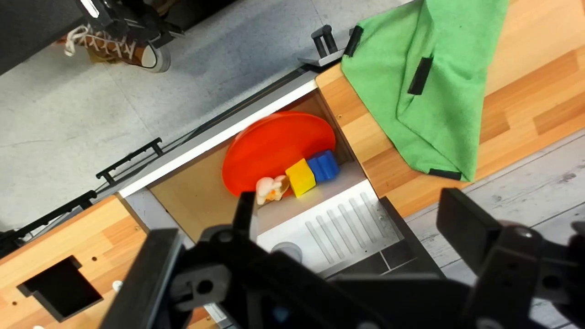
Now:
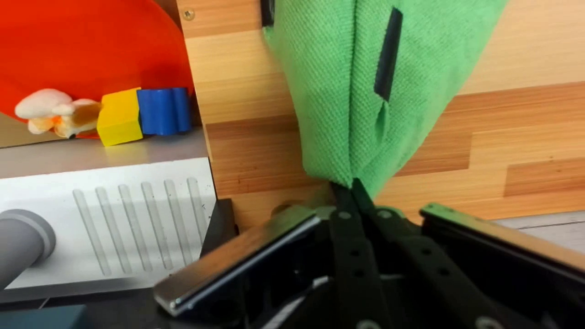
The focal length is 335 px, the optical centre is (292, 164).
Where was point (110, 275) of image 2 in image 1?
[334, 263]
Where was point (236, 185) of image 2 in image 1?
[386, 187]
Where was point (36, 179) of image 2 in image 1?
[286, 223]
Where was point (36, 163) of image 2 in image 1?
[274, 218]
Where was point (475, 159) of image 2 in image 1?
[512, 122]
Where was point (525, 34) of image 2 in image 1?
[509, 53]
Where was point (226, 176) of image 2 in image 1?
[380, 185]
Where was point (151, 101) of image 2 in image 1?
[318, 162]
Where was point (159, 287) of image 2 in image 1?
on the gripper
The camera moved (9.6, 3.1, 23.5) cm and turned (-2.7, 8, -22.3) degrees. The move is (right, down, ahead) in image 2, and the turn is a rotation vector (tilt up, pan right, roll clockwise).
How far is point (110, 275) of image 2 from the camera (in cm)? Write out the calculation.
In image 1: (334, 263)
Lens distortion: small
With the camera's turn undone = (334, 263) rotated by (2.7, -8, 22.3) degrees = (251, 246)
Shift in x = 251 − 110 = 141 px
Pixels from centre = 251 − 292 = -41 px
Depth = (focal length × move right − pixels from centre × move ahead) ÷ shift = (335 × 9.6 − (-41) × 23.5) ÷ 141 = (3216 − (-963.5)) ÷ 141 = 4179.5 ÷ 141 = 29.6 cm
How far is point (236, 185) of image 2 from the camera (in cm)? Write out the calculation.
In image 1: (386, 187)
Lens distortion: small
With the camera's turn undone = (386, 187) rotated by (2.7, -8, 22.3) degrees = (326, 195)
Shift in x = 326 − 236 = 90 px
Pixels from centre = 326 − 292 = 34 px
Depth = (focal length × move right − pixels from centre × move ahead) ÷ shift = (335 × 9.6 − 34 × 23.5) ÷ 90 = (3216 − 799) ÷ 90 = 2417 ÷ 90 = 26.9 cm
